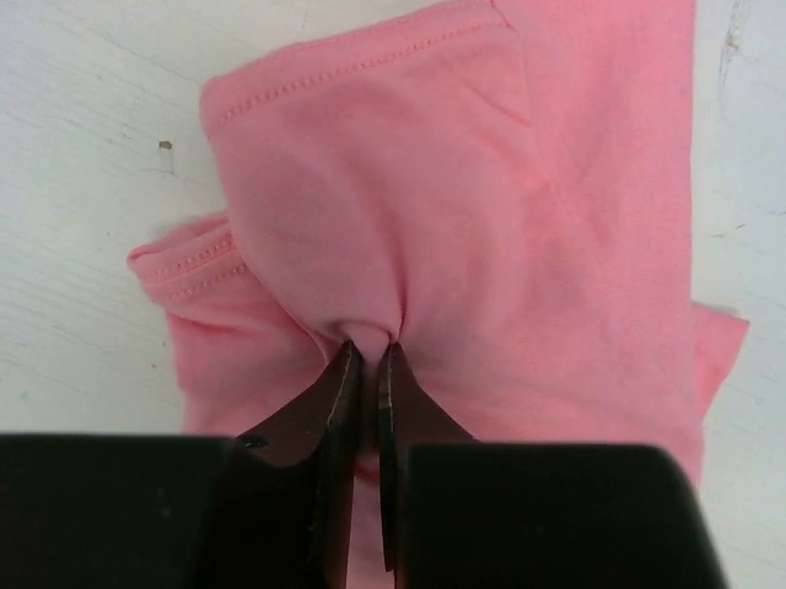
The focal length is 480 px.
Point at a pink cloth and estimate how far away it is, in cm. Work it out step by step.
Position in the image: (457, 177)
Edges: (160, 241), (689, 241)
Size in the image = 689 - 160 = 529 px
Actual size ≈ 15.8 cm
Distance = focal length * actual size / size in the image = 480 * 15.8 / 529 = 14.3 cm
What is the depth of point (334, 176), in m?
0.13
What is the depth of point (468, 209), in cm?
13.5
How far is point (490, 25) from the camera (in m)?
0.13
